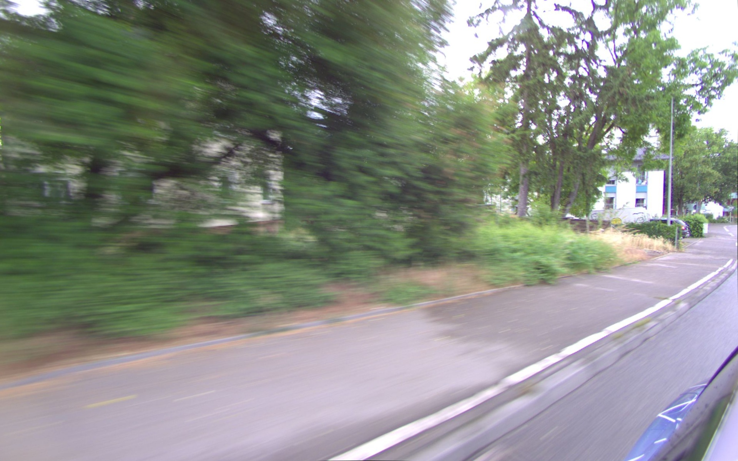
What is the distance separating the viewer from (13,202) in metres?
3.82

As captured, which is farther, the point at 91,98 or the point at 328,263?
the point at 328,263

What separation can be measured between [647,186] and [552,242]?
3962 centimetres

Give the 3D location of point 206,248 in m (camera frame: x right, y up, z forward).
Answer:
(-1.95, -0.27, 4.73)

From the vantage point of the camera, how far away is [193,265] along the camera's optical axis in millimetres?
5317

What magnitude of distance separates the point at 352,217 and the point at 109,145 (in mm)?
3169

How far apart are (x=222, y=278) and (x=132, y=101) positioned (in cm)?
231

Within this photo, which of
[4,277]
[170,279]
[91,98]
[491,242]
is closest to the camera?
[91,98]

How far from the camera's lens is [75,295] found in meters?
3.82

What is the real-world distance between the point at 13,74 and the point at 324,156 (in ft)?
11.4

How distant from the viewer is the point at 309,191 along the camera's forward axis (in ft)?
16.8

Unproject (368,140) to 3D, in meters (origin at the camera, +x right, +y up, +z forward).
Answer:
(0.07, 1.21, 5.57)

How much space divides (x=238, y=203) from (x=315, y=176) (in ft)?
5.42

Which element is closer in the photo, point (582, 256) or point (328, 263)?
point (328, 263)

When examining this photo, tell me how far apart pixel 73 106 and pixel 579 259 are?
423 inches

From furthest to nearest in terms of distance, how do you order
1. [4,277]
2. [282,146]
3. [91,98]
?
[282,146] > [4,277] > [91,98]

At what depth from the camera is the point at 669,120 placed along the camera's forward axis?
21890mm

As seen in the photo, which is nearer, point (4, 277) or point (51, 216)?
point (4, 277)

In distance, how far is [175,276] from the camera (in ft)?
14.0

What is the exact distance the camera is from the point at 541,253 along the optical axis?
852 cm

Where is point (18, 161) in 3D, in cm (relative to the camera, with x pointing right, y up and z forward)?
(-382, 69, 421)

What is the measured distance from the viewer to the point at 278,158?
18.4 ft

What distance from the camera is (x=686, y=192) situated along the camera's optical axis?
44231 mm
